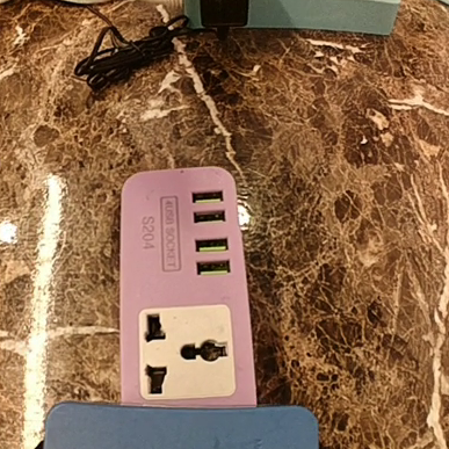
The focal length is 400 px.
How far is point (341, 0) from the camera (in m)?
0.215
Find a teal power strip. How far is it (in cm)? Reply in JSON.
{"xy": [349, 6], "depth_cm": 21.9}
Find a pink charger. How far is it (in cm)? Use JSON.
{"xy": [185, 319], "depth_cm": 14.6}
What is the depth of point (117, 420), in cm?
7.7
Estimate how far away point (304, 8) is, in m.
0.225
